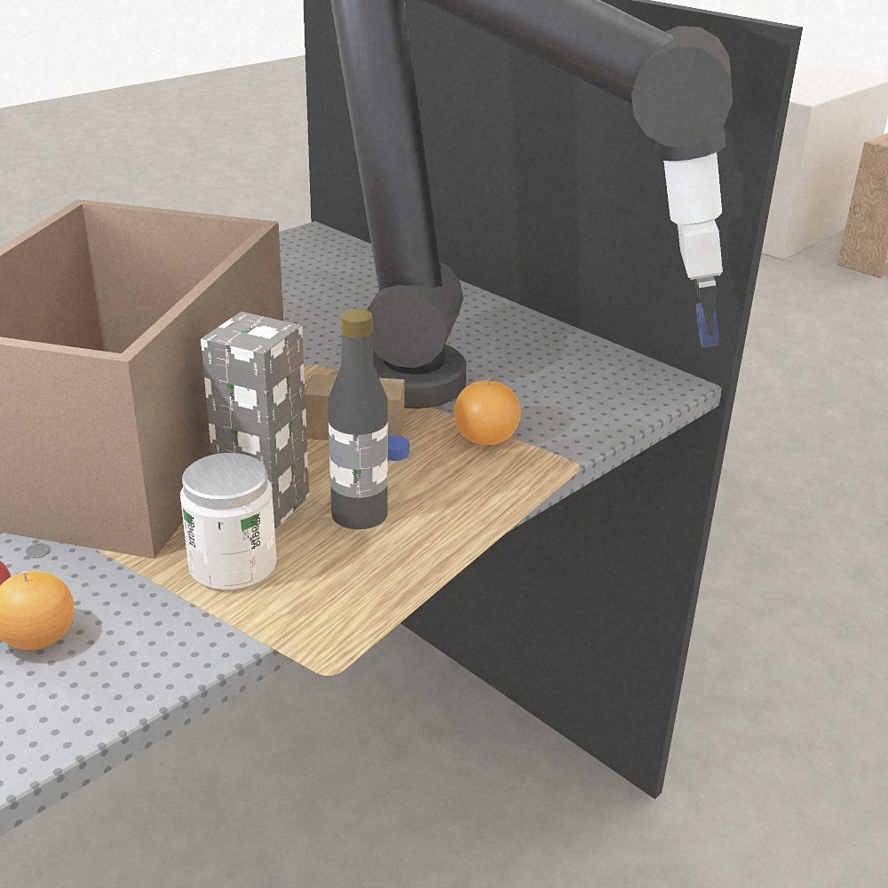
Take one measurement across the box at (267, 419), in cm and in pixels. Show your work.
Actual span: about 9.9 cm
Endpoints: (209, 423), (305, 418)
Apparent span = sqrt((305 - 209)^2 + (423 - 418)^2) = 96 px
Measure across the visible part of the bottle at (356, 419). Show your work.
Actual span: about 5.8 cm
Endpoints: (329, 419), (387, 419)
Apparent span = 387 - 329 = 58 px
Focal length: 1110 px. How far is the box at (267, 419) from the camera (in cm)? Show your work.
Distance = focal length * actual span / apparent span = 1110 * 9.9 / 96 = 114.5 cm
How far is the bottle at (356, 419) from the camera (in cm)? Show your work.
Distance = focal length * actual span / apparent span = 1110 * 5.8 / 58 = 111.0 cm
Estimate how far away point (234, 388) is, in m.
1.088
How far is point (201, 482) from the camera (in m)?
1.034
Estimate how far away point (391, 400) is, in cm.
128.2
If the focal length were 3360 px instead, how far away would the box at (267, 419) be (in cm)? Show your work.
Distance = focal length * actual span / apparent span = 3360 * 9.9 / 96 = 346.5 cm
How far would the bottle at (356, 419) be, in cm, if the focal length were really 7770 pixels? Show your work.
Distance = focal length * actual span / apparent span = 7770 * 5.8 / 58 = 777.0 cm
